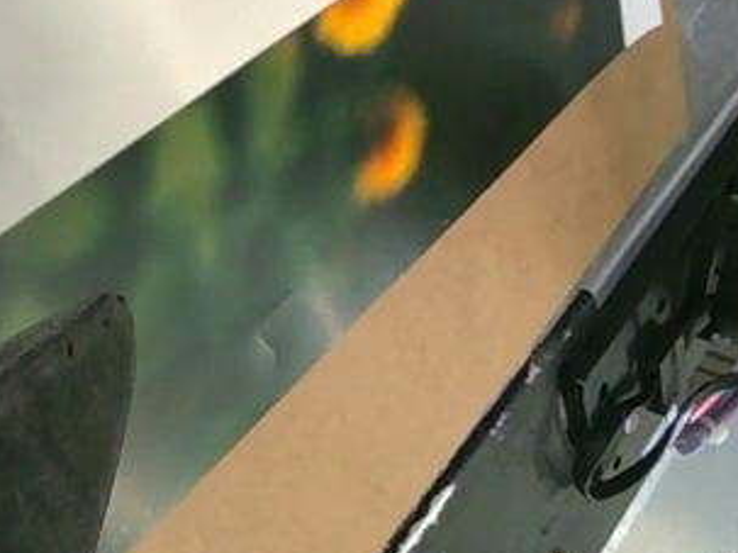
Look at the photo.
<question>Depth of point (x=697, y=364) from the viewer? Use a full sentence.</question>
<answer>The range from the camera to point (x=697, y=364) is 0.392 metres.</answer>
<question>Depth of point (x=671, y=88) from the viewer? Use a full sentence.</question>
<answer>The range from the camera to point (x=671, y=88) is 0.331 metres.</answer>
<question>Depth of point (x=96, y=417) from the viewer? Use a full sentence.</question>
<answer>The range from the camera to point (x=96, y=417) is 0.138 metres.</answer>
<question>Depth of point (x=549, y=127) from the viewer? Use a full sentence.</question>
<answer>The range from the camera to point (x=549, y=127) is 0.279 metres.</answer>
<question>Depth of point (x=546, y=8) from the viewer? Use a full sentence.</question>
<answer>The range from the camera to point (x=546, y=8) is 0.260 metres.</answer>
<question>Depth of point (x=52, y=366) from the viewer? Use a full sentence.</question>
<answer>The range from the camera to point (x=52, y=366) is 0.122 metres.</answer>
